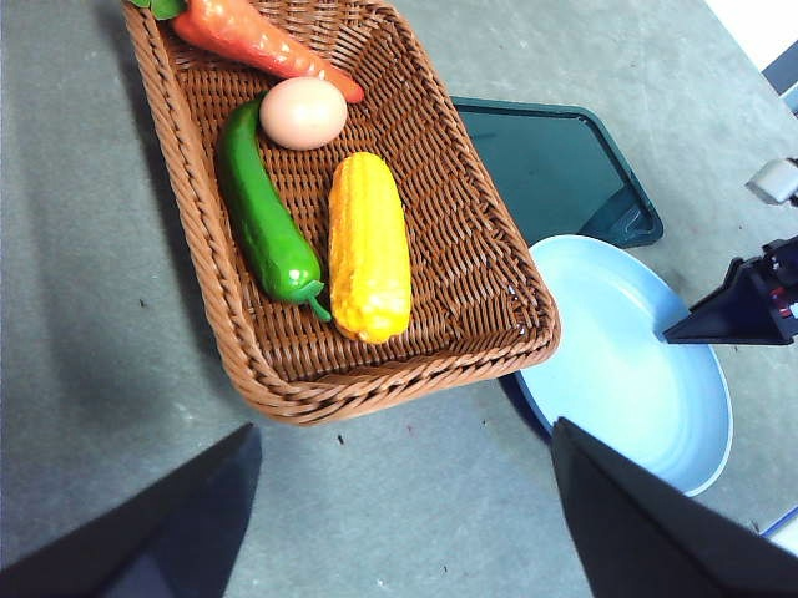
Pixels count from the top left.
what depth is the brown wicker basket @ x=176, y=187 at
Report lengths in centimetres.
26.6 cm.
is the brown wicker basket on the gripper's right side
(Y/N)
N.
How far left or right should I steer the arm to line up with the flat black tray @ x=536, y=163 in centimetres?
Right 11.5 cm.
Which is closer to the end-of-arm tool, the red-orange carrot or the yellow corn?
The yellow corn.
Gripper needs to face the green vegetable. What's the shift across and up/down in centimetres?
Left 8.0 cm, up 0.5 cm.
Please say whether the plate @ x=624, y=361 lies to the right of the robot's hand. (Y/N)
Y.
